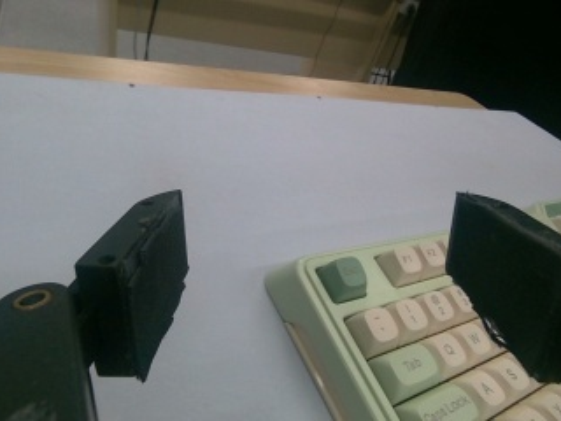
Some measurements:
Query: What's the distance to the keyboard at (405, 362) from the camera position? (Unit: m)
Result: ~0.151 m.
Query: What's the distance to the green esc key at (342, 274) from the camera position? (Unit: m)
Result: ~0.170 m.
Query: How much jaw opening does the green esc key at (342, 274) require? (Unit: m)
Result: ~0.019 m.
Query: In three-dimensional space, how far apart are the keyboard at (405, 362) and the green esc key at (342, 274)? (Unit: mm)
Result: ~43 mm.
